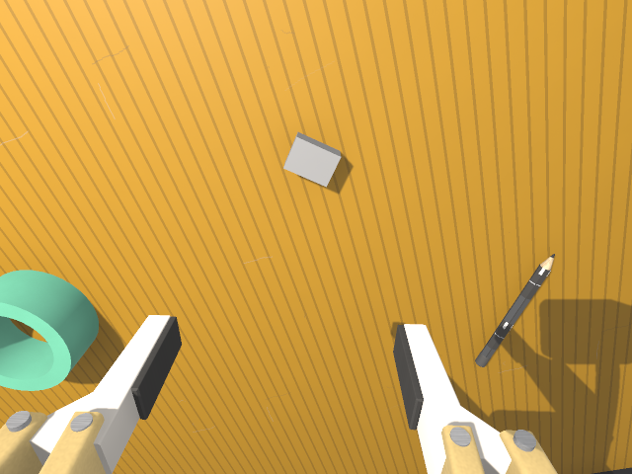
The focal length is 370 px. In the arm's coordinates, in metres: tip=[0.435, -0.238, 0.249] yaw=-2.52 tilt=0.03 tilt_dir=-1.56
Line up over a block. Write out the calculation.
Block: pixel (312, 159)
Where the gripper would land: (304, 174)
Error right in the image ≈ 0.006 m
Error up in the image ≈ 0.012 m
Image right, in the arm's axes = (cos(yaw), sin(yaw)) = (cos(-2.52), sin(-2.52)) = (-0.813, -0.582)
Image up, in the arm's axes = (-sin(yaw), cos(yaw)) = (0.582, -0.813)
Move = error right * image right + error up * image up = 0.006 * (-0.813, -0.582) + 0.012 * (0.582, -0.813) = (0.002, -0.013) m
Target = tip + move = (0.435, -0.238) + (0.002, -0.013) = (0.437, -0.251) m
Distance to move = sqrt(0.002^2 + (-0.013)^2) = 0.013 m
Lined up before moving (within 0.02 m)? 0.013 < 0.02, so yes
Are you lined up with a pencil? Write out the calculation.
Pencil: pixel (514, 311)
Where the gripper would land: (304, 174)
Error right in the image ≈ 0.203 m
Error up in the image ≈ -0.133 m
Image right, in the arm's axes = (cos(yaw), sin(yaw)) = (cos(-2.52), sin(-2.52)) = (-0.813, -0.582)
Image up, in the arm's axes = (-sin(yaw), cos(yaw)) = (0.582, -0.813)
Move = error right * image right + error up * image up = 0.203 * (-0.813, -0.582) + (-0.133) * (0.582, -0.813) = (-0.242, -0.010) m
Target = tip + move = (0.435, -0.238) + (-0.242, -0.010) = (0.193, -0.248) m
Distance to move = sqrt((-0.242)^2 + (-0.010)^2) = 0.242 m
Lined up (within 0.02 m)? 0.242 >= 0.02, so no
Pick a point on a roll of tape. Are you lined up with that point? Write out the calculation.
Roll of tape: pixel (49, 318)
Where the gripper would land: (304, 174)
Error right in the image ≈ -0.218 m
Error up in the image ≈ -0.127 m
Image right, in the arm's axes = (cos(yaw), sin(yaw)) = (cos(-2.52), sin(-2.52)) = (-0.813, -0.582)
Image up, in the arm's axes = (-sin(yaw), cos(yaw)) = (0.582, -0.813)
Move = error right * image right + error up * image up = -0.218 * (-0.813, -0.582) + (-0.127) * (0.582, -0.813) = (0.103, 0.230) m
Target = tip + move = (0.435, -0.238) + (0.103, 0.230) = (0.538, -0.008) m
Distance to move = sqrt(0.103^2 + 0.230^2) = 0.252 m
Lined up (within 0.02 m)? 0.252 >= 0.02, so no
